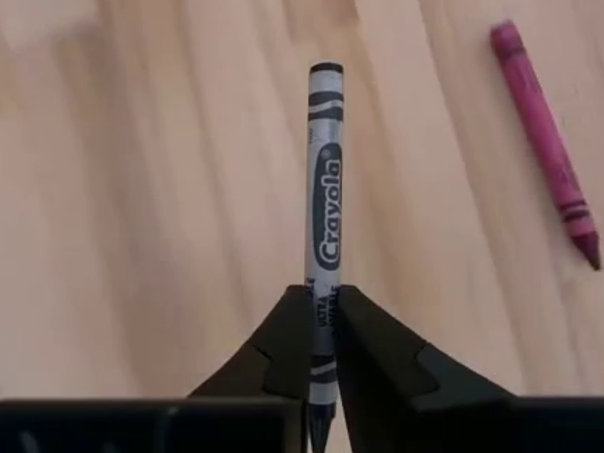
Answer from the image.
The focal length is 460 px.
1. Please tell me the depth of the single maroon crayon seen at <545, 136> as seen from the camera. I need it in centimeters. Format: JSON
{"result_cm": 16.2}
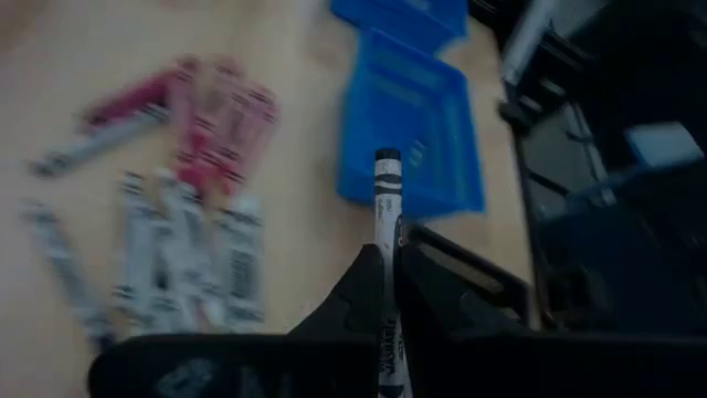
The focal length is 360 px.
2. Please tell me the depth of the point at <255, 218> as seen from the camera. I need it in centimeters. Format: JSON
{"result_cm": 24.0}
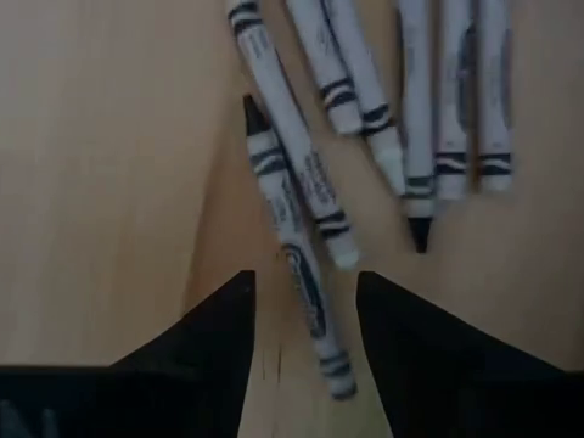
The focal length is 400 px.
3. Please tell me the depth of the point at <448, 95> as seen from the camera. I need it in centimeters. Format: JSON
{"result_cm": 11.3}
